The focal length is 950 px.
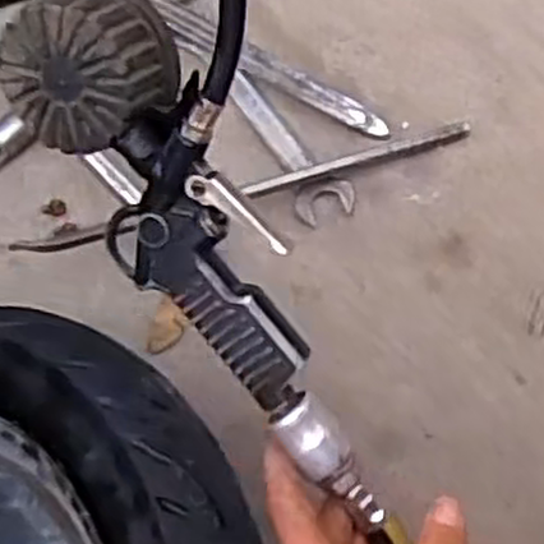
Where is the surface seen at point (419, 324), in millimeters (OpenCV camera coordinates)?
(95, 34, 609)

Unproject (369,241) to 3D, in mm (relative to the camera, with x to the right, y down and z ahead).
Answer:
(66, -20, 632)

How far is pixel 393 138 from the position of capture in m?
0.644

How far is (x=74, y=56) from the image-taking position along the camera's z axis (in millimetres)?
394

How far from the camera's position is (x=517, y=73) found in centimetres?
64.7

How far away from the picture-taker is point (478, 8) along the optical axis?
2.186ft

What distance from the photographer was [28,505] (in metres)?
0.452

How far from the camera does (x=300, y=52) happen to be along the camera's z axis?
67.2 cm

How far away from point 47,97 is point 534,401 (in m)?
0.347

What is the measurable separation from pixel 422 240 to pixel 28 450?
290 millimetres

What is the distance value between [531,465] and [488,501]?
0.034 m

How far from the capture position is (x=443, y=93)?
649mm

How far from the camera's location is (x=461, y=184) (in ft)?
2.091

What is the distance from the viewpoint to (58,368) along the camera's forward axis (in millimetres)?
442

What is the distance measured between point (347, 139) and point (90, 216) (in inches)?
7.09

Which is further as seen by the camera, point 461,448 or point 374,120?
point 374,120

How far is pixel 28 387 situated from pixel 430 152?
320mm

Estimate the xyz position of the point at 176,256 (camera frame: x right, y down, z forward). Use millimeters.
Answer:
(-40, -8, 423)

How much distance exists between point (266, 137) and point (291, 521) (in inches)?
12.32
